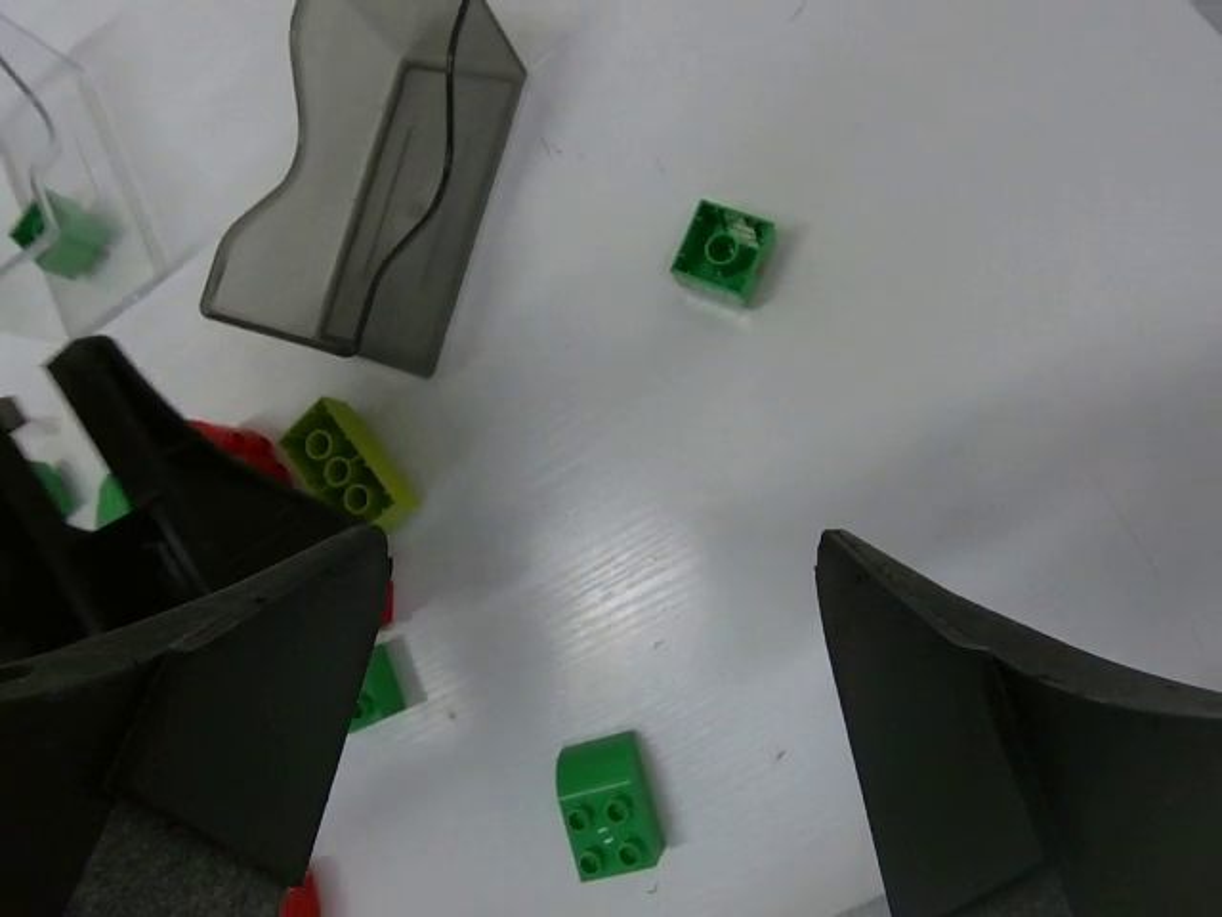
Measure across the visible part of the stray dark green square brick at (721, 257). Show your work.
True size ≈ 3.6 cm
Edges: (708, 297), (738, 212)
Size in pixels = √((738 - 708)² + (297 - 212)²) = 90 px
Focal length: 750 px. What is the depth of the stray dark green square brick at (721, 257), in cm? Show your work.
Depth = focal length × true size / size in pixels = 750 × 3.6 / 90 = 30.0 cm
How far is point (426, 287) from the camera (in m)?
0.318
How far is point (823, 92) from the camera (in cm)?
31.1
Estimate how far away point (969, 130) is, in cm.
29.4
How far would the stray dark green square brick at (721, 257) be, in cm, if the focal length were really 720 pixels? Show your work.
Depth = focal length × true size / size in pixels = 720 × 3.6 / 90 = 28.8 cm
